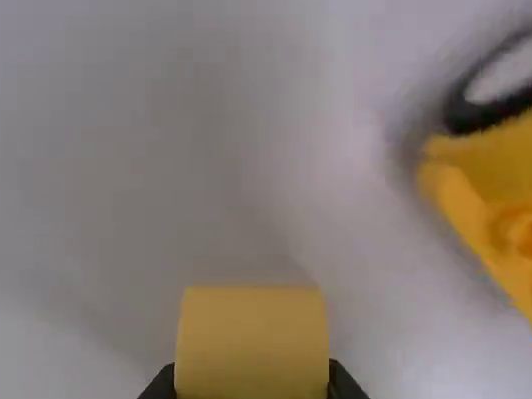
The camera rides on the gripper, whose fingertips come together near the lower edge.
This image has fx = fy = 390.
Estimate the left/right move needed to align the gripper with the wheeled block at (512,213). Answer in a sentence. Laterally, the wheeled block at (512,213) lies away from the gripper tips by 4.4 cm right.
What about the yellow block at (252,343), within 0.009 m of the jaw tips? No
